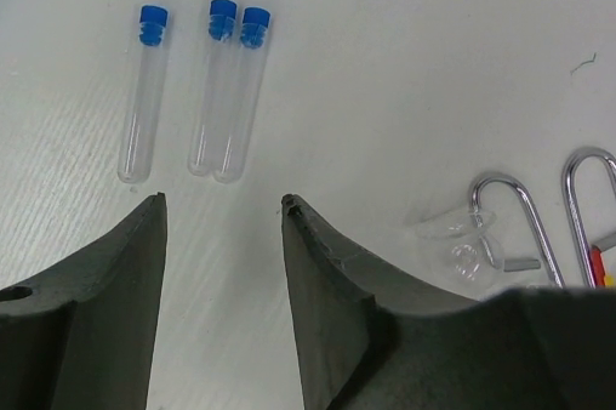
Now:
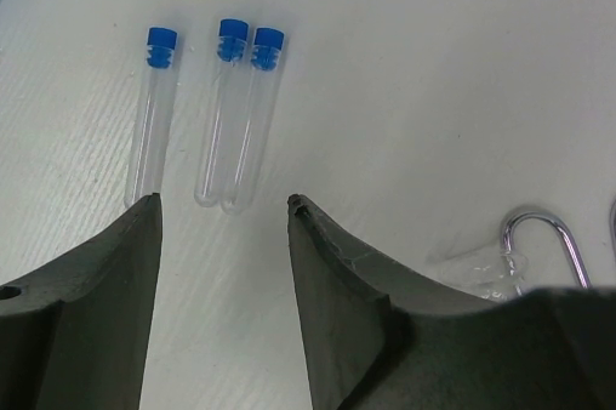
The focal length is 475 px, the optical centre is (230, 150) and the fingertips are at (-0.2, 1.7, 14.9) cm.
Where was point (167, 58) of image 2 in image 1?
[159, 35]
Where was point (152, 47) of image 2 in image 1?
[144, 24]
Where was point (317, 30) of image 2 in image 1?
[299, 13]
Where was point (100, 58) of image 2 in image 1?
[93, 36]
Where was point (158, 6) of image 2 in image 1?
out of view
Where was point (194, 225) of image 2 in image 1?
[187, 194]
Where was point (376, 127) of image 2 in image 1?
[355, 101]
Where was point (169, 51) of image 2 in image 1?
[160, 28]
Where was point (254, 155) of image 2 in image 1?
[243, 128]
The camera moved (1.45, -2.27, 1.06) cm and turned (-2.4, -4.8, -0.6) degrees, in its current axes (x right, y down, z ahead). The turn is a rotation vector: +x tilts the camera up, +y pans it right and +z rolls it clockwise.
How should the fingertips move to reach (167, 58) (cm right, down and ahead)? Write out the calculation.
In image 1: (159, 35)
Lens distortion: small
Corrected for the turn = (159, 35) rotated by (2.4, 4.8, 0.6) degrees = (200, 14)
Parallax in y = 14 − 58 = -44 px
Pixels from centre = 14 − 150 = -136 px
Depth = (focal length × move down − pixels from centre × move ahead) / parallax = (475 × (-2.27) − (-136) × 1.06) / (-44) = (-1078.25 − (-144.16)) / (-44) = -934.09 / (-44) = 21.2 cm
Right of the camera = (x − centre x) × depth / focal length = (167 − 230) × 21.2 / 475 = -2.8 cm
Down from the camera = (y − centre y) × depth / focal length = (58 − 150) × 21.2 / 475 = -4.1 cm
From the fingertips = (right, down, depth) − fingertips = (-2.8, -4.1, 21.2) − (-0.2, 1.7, 14.9) = (-2.6, -5.8, 6.3) cm
Between the fingers? no
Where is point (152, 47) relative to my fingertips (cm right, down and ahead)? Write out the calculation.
In image 1: (144, 24)
Lens distortion: small
Corrected for the turn = (144, 24) rotated by (2.4, 4.8, 0.6) degrees = (185, 3)
Parallax in y = 3 − 47 = -44 px
Pixels from centre = 3 − 150 = -147 px
Depth = (focal length × move down − pixels from centre × move ahead) / parallax = (475 × (-2.27) − (-147) × 1.06) / (-44) = (-1078.25 − (-155.82)) / (-44) = -922.43 / (-44) = 21.0 cm
Right of the camera = (x − centre x) × depth / focal length = (152 − 230) × 21.0 / 475 = -3.4 cm
Down from the camera = (y − centre y) × depth / focal length = (47 − 150) × 21.0 / 475 = -4.6 cm
From the fingertips = (right, down, depth) − fingertips = (-3.4, -4.6, 21.0) − (-0.2, 1.7, 14.9) = (-3.2, -6.3, 6.1) cm
Between the fingers? no
